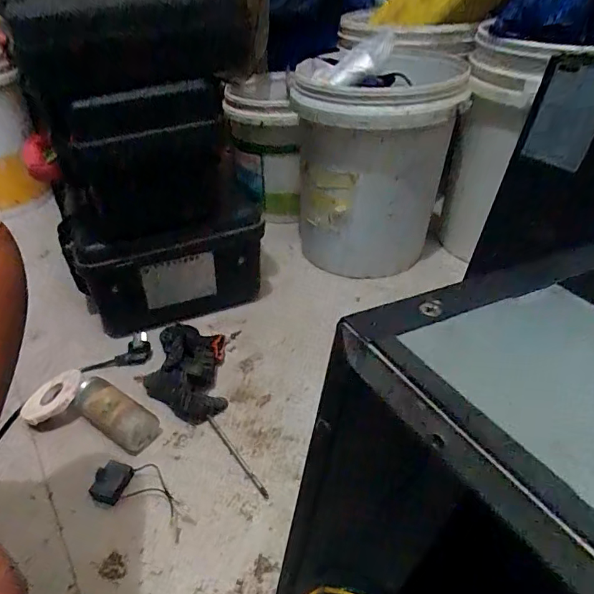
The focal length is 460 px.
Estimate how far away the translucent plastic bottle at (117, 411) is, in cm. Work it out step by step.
Edge pixels: (79, 386), (153, 442)
Physical size ≈ 12.6 cm
Apparent size = sqrt((153 - 79)^2 + (442 - 386)^2) = 93 px
Depth = focal length * physical size / apparent size = 460 * 12.6 / 93 = 62.3 cm
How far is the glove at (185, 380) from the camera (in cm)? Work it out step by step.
Edge pixels: (187, 324), (187, 423)
Physical size ≈ 15.2 cm
Apparent size = 423 - 324 = 99 px
Depth = focal length * physical size / apparent size = 460 * 15.2 / 99 = 70.6 cm
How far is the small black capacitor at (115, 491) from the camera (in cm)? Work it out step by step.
Edge pixels: (95, 472), (193, 521)
Physical size ≈ 13.5 cm
Apparent size = sqrt((193 - 95)^2 + (521 - 472)^2) = 110 px
Depth = focal length * physical size / apparent size = 460 * 13.5 / 110 = 56.5 cm
